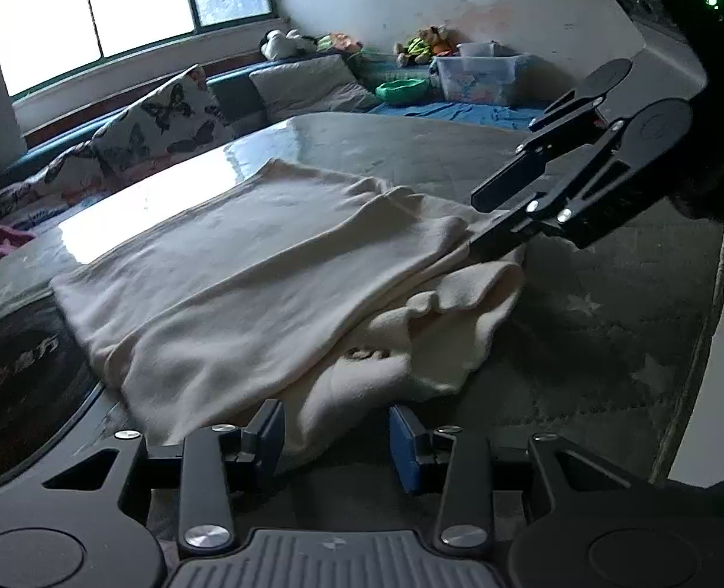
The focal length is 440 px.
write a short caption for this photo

robot grippers handling a cream cloth

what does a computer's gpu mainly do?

renders graphics and does parallel computations

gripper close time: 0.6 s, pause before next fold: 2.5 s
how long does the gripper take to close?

the gripper takes 0.6 s to close.

How far does the spot at pixel x=109, y=85 lie from the point of view of this shot? Tell me briefly.

Around 210.2 centimeters.

For my depth test, please say which of the spot at pixel x=32, y=314 and the cream garment located at x=274, y=266 is the farther object. Answer in a sentence.

I think the spot at pixel x=32, y=314.

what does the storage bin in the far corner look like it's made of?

clear plastic

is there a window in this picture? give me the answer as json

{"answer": "yes"}

